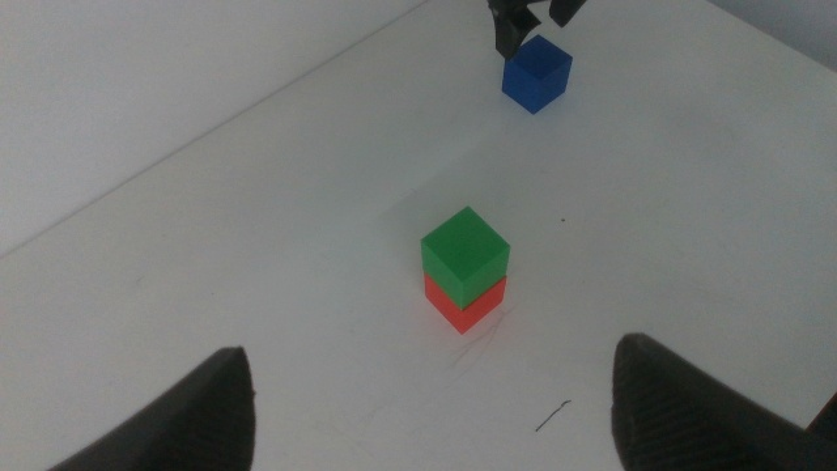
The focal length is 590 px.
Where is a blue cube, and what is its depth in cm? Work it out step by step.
Position in the image: (536, 72)
Edge pixels: (517, 100), (557, 47)
Span in the image = sqrt((557 - 517)^2 + (100 - 47)^2) = 66 px
Physical span ≈ 6.9 cm
Depth = focal length * physical span / span in the image = 590 * 6.9 / 66 = 61.7 cm
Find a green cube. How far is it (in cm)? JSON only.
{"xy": [466, 250], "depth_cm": 43.5}
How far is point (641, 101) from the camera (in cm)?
65.9
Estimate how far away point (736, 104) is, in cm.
64.4
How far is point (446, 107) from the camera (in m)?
0.684
